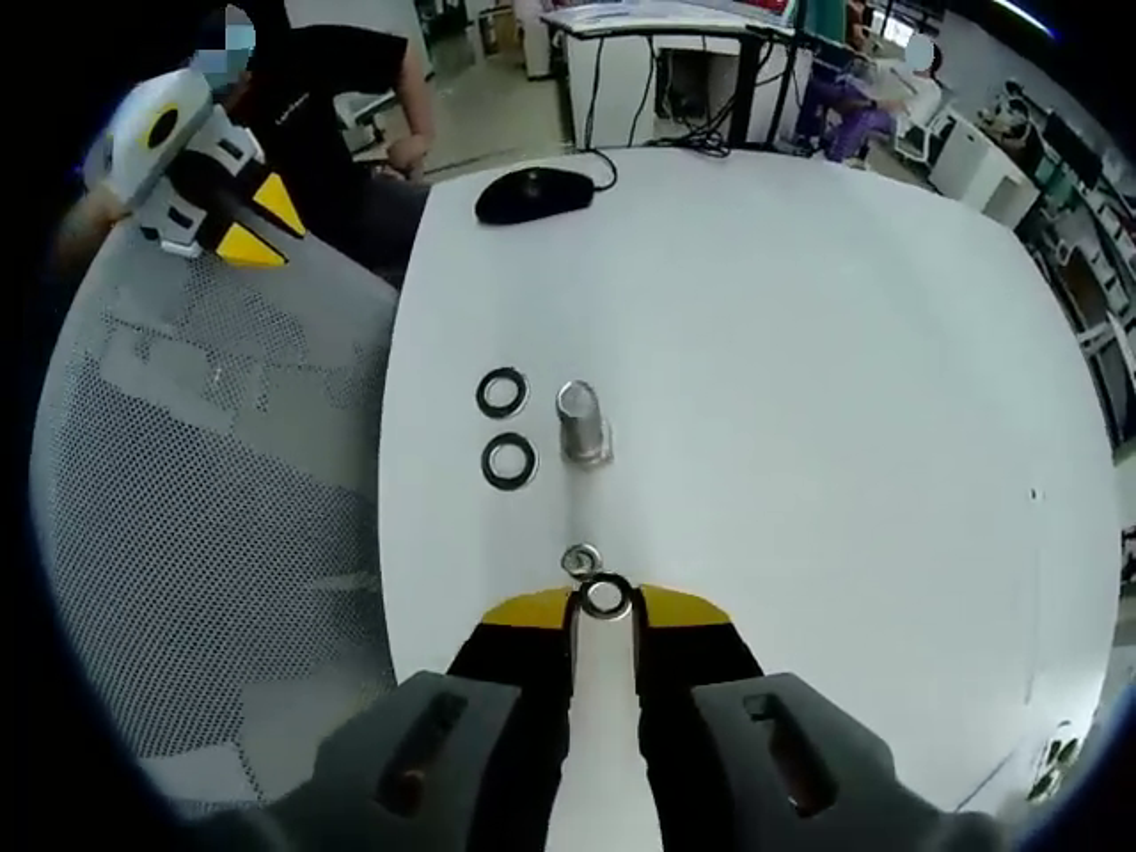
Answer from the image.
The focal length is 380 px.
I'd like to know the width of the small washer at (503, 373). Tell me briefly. About 3.5 cm.
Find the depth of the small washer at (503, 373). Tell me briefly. Roughly 24.4 cm from the viewpoint.
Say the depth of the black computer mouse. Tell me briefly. Estimated at 28.7 cm.
